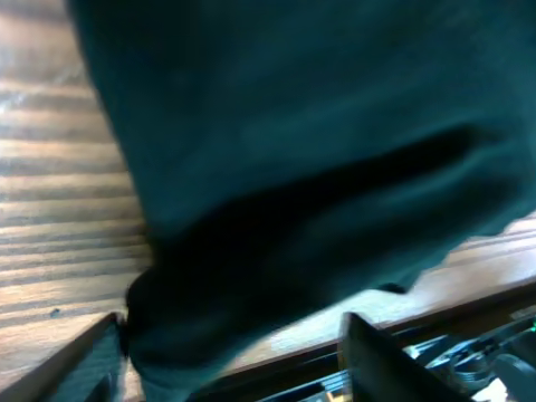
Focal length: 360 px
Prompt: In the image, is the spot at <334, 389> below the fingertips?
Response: yes

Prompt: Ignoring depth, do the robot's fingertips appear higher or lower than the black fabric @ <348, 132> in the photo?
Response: lower

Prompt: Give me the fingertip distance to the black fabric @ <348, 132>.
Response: 6.0cm

